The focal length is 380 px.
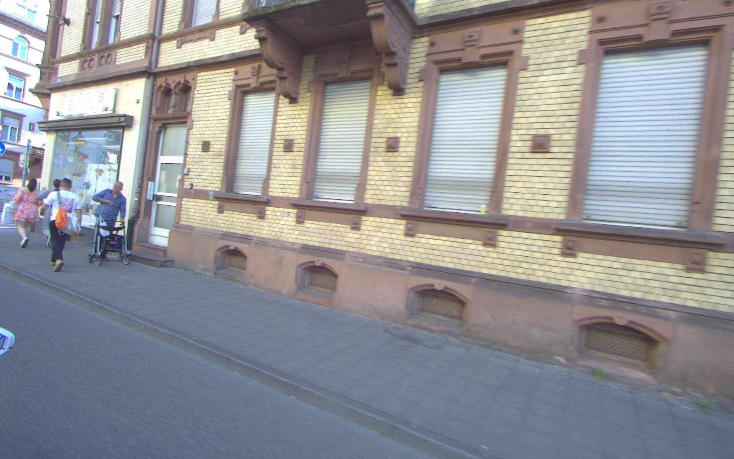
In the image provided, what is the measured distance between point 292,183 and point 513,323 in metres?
4.50

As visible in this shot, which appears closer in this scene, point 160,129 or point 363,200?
point 363,200

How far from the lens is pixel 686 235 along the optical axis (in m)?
4.14

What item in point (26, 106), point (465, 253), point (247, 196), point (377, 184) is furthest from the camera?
point (26, 106)

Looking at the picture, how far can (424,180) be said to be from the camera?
5.88 meters

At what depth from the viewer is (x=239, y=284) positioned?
24.8 feet

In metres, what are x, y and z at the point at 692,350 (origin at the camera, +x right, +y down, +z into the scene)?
(3.48, 1.15, 4.05)

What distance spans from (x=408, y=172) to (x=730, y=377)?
4.42m

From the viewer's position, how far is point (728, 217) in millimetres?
4059

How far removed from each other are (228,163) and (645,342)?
25.5 ft

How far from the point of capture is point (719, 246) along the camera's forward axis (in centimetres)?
402

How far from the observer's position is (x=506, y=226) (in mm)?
5127

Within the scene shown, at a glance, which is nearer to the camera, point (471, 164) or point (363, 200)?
point (471, 164)

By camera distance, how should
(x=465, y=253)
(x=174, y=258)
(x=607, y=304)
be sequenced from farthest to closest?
(x=174, y=258) > (x=465, y=253) > (x=607, y=304)

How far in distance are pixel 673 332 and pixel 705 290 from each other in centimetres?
55

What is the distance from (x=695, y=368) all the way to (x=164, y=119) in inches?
429

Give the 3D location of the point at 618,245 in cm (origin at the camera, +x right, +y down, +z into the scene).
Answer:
(299, 6, 452)

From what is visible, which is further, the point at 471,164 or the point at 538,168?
the point at 471,164

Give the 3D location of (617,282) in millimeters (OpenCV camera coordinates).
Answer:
(2985, 492, 4530)

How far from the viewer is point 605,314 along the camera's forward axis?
4.46m

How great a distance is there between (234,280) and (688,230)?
7.28 metres

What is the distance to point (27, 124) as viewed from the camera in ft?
124

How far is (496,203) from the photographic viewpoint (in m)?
5.22
